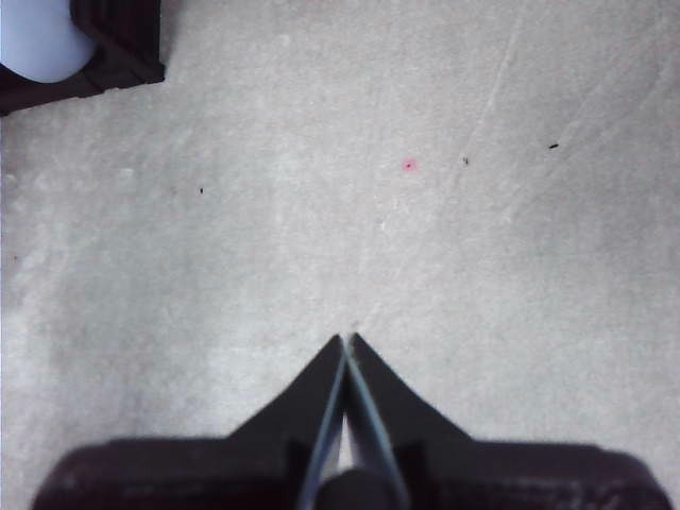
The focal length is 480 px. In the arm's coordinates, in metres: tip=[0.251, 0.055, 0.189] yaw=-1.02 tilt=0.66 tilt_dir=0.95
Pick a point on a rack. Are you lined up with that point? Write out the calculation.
Rack: pixel (117, 44)
Going straight down, the gripper lands at: (426, 358)
Error right in the image ≈ -0.209 m
Error up in the image ≈ 0.218 m
Image right, in the arm's axes = (cos(yaw), sin(yaw)) = (cos(-1.02), sin(-1.02)) = (0.523, -0.852)
Image up, in the arm's axes = (-sin(yaw), cos(yaw)) = (0.852, 0.523)
Move = error right · image right + error up · image up = -0.209 · (0.523, -0.852) + 0.218 · (0.852, 0.523) = (0.076, 0.292) m
Goal = tip + move = (0.251, 0.055) + (0.076, 0.292) = (0.327, 0.347) m
Distance to move = √(0.076² + 0.292²) = 0.302 m
Lined up (within 0.02 m)? 0.302 ≥ 0.02, so no
